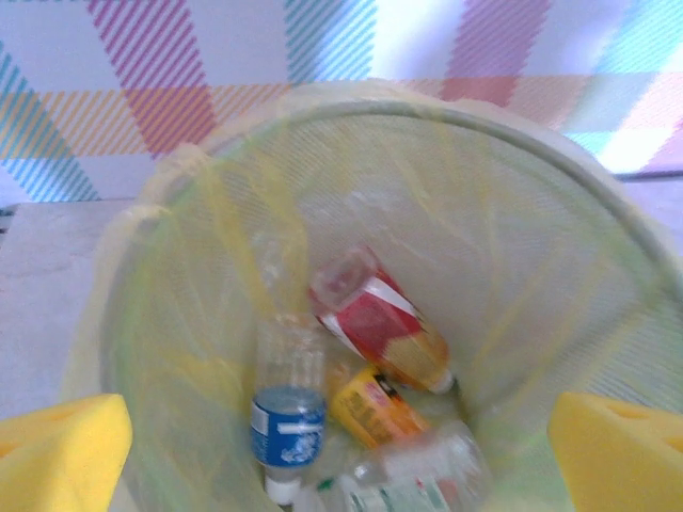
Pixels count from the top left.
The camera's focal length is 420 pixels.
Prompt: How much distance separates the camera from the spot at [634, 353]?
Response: It's about 0.206 meters away.

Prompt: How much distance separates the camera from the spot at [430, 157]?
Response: It's about 0.266 meters away.

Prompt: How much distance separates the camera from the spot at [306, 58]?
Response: It's about 0.432 meters away.

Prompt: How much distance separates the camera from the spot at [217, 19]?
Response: It's about 0.390 meters away.

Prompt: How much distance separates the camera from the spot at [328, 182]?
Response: It's about 0.283 meters away.

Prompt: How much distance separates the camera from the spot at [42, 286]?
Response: It's about 0.489 meters away.

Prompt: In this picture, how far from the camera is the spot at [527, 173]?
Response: Somewhere near 0.242 meters.

